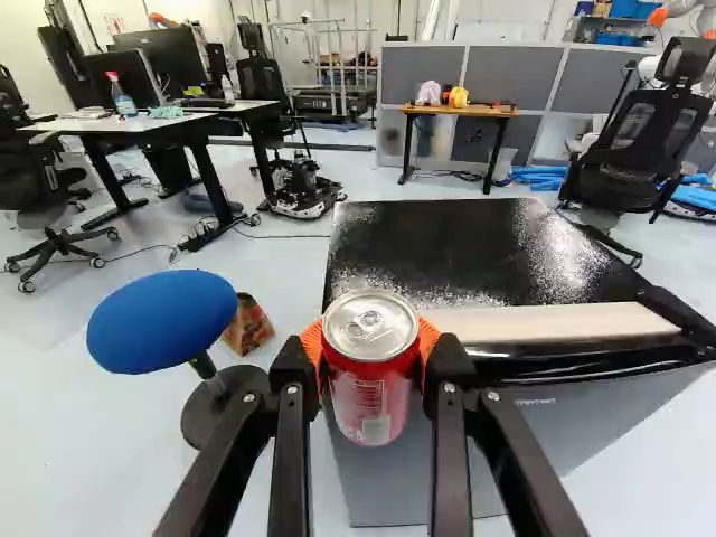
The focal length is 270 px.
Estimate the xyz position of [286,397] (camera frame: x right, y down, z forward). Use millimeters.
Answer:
(-37, 53, 121)

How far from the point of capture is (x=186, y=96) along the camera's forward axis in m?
1.815

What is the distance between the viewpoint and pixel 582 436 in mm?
395

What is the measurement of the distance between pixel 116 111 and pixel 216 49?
6.485 metres

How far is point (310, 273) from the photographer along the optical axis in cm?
167.7

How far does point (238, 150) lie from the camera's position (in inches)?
158.07

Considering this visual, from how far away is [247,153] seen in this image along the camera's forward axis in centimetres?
387.2

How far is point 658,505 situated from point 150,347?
4.765 feet

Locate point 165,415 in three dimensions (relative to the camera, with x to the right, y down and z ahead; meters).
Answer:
(-0.773, 0.514, 1.004)

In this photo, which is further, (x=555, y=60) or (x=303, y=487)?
(x=555, y=60)

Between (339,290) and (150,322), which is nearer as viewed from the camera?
(339,290)

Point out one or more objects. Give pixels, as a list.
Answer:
- red can (376, 386)

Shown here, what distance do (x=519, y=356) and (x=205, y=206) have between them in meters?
2.767

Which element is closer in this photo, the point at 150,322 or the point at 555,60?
the point at 150,322

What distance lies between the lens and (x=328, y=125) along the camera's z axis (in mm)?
4985

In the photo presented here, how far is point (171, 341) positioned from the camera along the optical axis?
22.19 inches

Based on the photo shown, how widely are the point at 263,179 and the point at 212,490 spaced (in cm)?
255.5

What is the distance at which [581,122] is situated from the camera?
8.405ft
